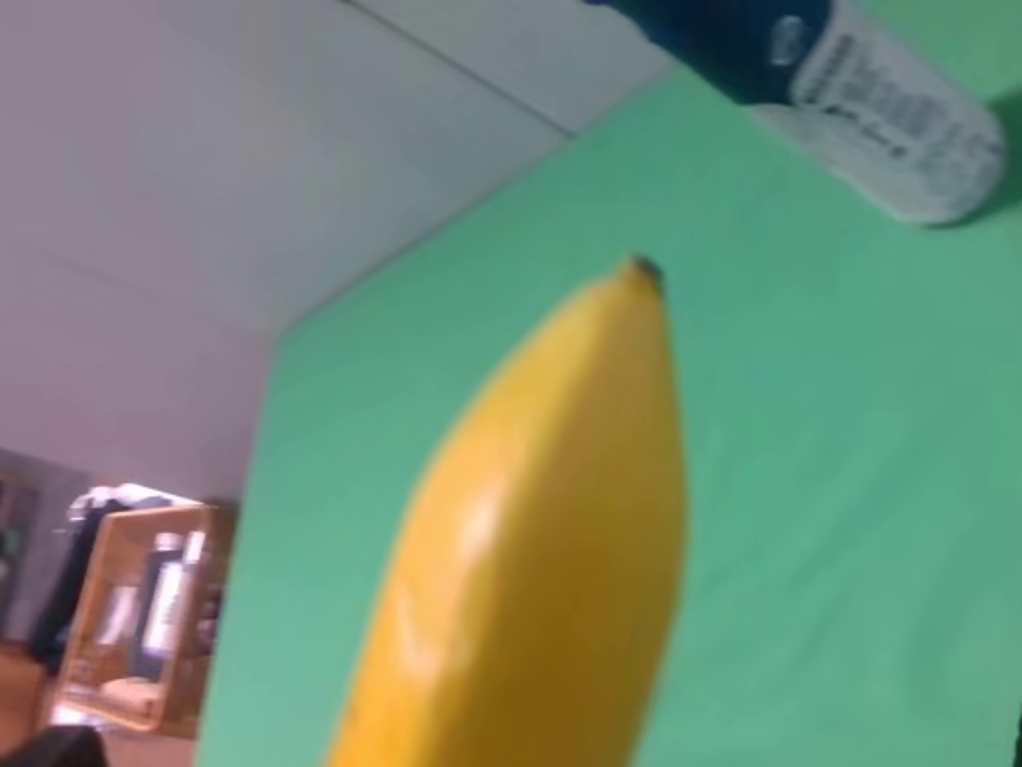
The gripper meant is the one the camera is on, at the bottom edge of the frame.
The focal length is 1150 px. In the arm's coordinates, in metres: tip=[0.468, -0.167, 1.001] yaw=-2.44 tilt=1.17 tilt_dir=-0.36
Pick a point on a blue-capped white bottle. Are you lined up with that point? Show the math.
Blue-capped white bottle: at (833, 73)
Spot straight below the gripper: (567, 760)
Offset right in the picture ≈ -0.043 m (measured in the arm's xy plane; from this camera angle, the point appears right of the landing spot)
Offset up in the picture ≈ 0.270 m
Picture right, in the arm's axes = (cos(yaw), sin(yaw)) = (cos(-2.44), sin(-2.44)) = (-0.764, -0.645)
Picture up, in the arm's axes = (-sin(yaw), cos(yaw)) = (0.645, -0.764)
Move = offset right * picture right + offset up * picture up = -0.043 * (-0.764, -0.645) + 0.270 * (0.645, -0.764) = (0.207, -0.179) m
New position = tip + move = (0.468, -0.167) + (0.207, -0.179) = (0.675, -0.346) m
Length of the move = sqrt(0.207^2 + (-0.179)^2) = 0.274 m
Lined up (within 0.02 m)? 0.274 >= 0.02, so no
